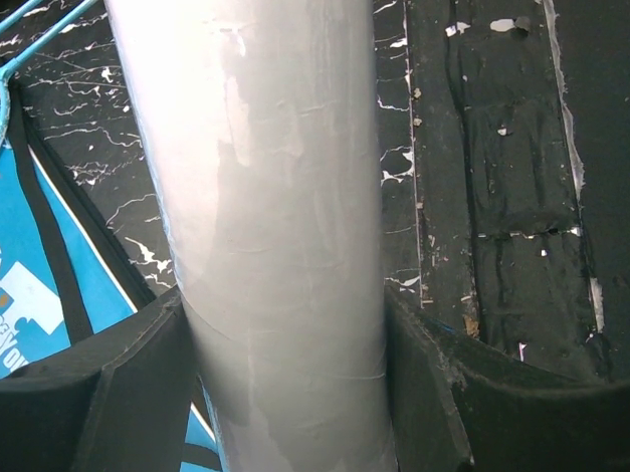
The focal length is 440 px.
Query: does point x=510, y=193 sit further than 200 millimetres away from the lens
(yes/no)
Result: yes
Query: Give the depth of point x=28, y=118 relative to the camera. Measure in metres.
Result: 0.43 metres
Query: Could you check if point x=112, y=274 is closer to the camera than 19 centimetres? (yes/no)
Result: no
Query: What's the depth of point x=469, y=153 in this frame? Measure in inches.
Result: 12 inches
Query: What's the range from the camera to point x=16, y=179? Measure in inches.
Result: 15 inches
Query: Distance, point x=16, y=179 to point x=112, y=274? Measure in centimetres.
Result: 15 centimetres
